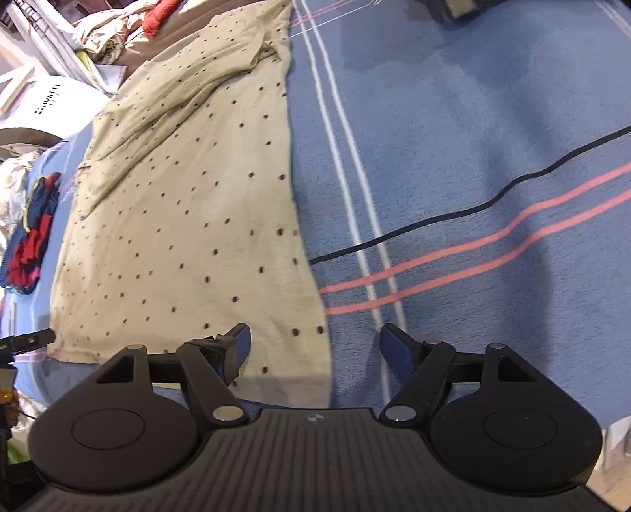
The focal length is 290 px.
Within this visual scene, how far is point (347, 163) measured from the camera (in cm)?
19.8

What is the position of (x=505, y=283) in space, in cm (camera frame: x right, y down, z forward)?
(10.0, 1.4, 13.3)

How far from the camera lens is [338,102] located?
22.3 centimetres

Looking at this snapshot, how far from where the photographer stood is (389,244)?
167mm

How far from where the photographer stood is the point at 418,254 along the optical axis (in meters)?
0.158

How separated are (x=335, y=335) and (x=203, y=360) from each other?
3.68 inches

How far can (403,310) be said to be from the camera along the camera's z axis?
0.151m

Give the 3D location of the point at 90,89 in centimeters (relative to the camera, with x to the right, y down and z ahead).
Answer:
(-95.1, -70.5, 80.6)

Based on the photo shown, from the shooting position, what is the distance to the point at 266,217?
0.199 meters

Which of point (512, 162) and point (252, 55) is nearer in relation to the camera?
point (512, 162)

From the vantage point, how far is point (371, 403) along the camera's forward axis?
0.462 ft

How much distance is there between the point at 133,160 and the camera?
1.040 ft

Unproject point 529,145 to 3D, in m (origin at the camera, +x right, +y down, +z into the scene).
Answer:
(0.134, -0.070, 0.139)

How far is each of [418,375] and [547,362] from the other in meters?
0.099

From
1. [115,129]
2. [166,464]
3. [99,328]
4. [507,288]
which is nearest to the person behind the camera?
[166,464]

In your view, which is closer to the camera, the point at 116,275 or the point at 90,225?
the point at 116,275

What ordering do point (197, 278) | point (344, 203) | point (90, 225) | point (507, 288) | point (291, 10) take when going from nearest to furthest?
point (507, 288), point (344, 203), point (197, 278), point (291, 10), point (90, 225)

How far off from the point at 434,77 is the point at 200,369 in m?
0.246

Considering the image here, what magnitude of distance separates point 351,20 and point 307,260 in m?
0.285

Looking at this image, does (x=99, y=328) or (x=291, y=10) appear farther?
(x=291, y=10)

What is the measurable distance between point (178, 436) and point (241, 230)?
173mm

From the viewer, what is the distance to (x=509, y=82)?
0.500ft

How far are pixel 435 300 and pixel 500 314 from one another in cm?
3.7
